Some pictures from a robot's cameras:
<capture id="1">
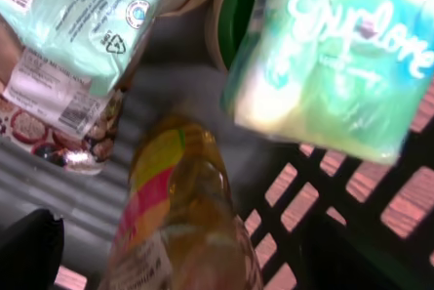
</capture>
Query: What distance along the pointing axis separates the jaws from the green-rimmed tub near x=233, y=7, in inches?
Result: 1.9
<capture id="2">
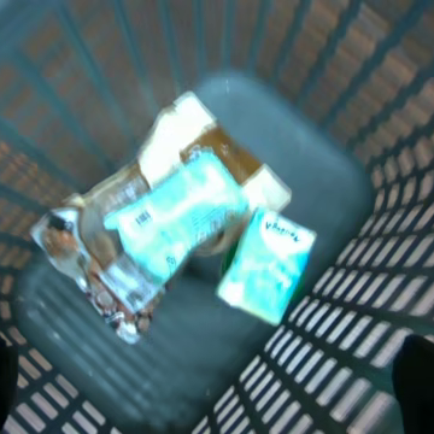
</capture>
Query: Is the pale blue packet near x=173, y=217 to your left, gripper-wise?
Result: yes
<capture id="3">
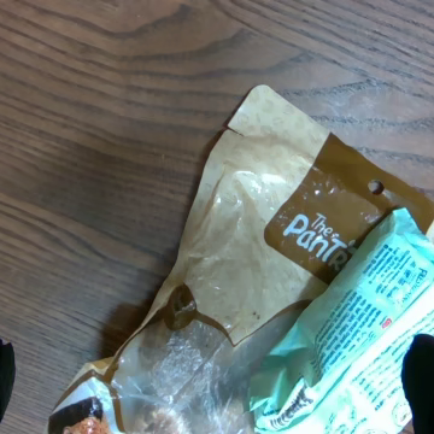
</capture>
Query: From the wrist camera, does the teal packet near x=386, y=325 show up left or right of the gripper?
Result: right
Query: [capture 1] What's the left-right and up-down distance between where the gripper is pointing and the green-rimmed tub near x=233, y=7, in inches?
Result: right 0.9, up 2.2
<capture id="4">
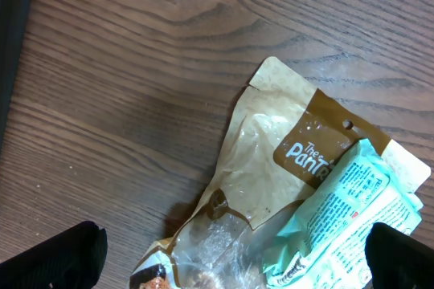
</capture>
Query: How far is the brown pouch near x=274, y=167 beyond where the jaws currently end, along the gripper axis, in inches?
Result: 3.5
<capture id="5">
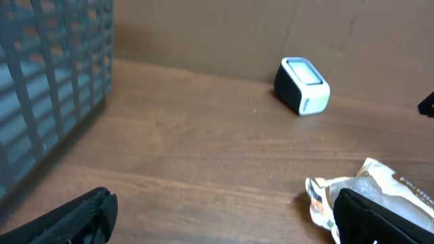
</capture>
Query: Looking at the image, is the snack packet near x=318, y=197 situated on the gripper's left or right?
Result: right
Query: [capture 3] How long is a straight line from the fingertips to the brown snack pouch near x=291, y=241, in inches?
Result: 4.1
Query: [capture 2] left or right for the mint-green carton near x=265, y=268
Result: right
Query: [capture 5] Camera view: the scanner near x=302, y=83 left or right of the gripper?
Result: right
